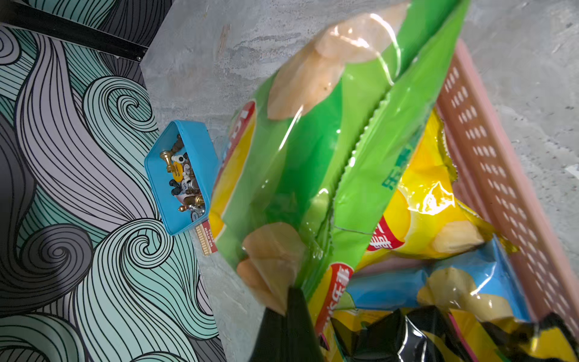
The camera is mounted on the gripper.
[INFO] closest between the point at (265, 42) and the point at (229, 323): The point at (265, 42)
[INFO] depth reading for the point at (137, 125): 53.2 cm
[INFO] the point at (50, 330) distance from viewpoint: 34.9 cm
